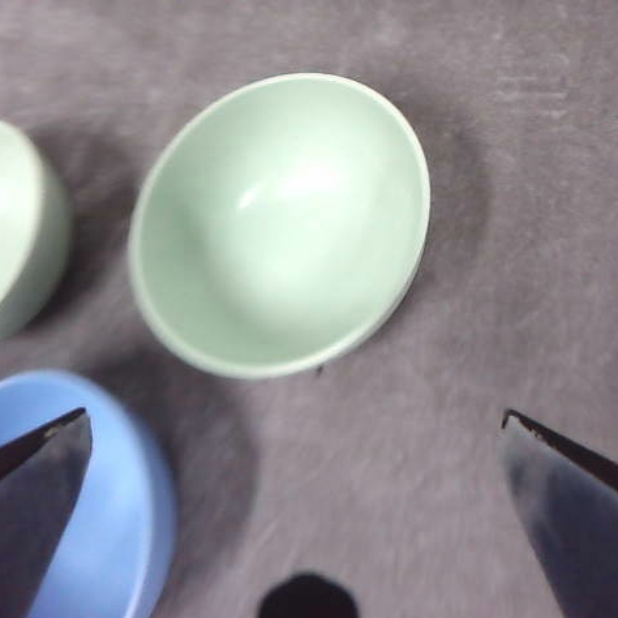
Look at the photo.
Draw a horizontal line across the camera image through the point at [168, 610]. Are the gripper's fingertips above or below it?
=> above
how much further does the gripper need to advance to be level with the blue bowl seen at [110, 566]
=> ~0.120 metres
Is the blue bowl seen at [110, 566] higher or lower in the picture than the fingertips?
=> lower
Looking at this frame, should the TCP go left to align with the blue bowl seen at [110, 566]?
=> yep
